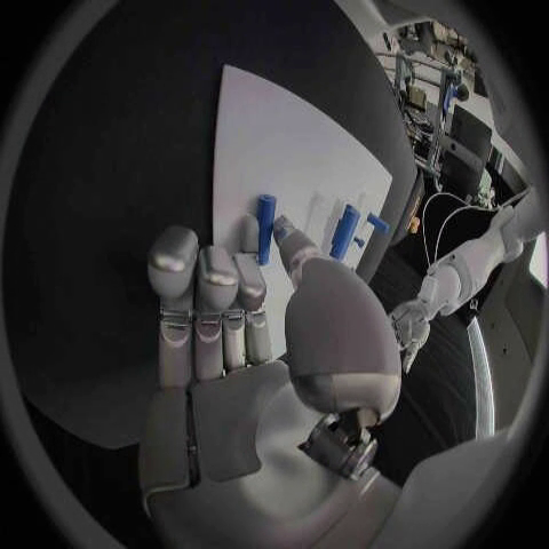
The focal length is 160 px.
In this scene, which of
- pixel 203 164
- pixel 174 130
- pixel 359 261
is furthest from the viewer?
pixel 359 261

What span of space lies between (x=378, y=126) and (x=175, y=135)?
0.885 ft

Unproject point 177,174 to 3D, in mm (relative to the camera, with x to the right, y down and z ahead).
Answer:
(-65, -57, 89)

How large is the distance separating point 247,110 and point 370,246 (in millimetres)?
448

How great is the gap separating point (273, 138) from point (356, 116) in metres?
0.128

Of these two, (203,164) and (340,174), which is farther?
(340,174)

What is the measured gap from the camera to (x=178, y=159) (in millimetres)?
84

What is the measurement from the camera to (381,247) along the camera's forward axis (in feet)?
1.745

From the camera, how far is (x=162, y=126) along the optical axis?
6.6 centimetres

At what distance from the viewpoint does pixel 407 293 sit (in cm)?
154.8

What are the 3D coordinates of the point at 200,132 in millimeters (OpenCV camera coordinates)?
(-47, -77, 81)

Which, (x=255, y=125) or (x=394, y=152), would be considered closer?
(x=255, y=125)

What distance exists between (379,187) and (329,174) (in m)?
0.179

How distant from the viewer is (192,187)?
99mm

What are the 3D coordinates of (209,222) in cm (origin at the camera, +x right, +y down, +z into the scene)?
(-5.0, -3.5, 12.1)

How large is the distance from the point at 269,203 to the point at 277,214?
30 millimetres

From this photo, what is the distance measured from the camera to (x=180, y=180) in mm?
92

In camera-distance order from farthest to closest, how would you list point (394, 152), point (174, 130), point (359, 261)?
1. point (359, 261)
2. point (394, 152)
3. point (174, 130)

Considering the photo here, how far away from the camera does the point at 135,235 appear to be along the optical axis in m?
0.090

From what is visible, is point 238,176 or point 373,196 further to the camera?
point 373,196

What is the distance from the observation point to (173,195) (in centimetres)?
9.4

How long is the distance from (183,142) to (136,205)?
5.0 centimetres

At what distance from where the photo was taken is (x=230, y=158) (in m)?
0.095
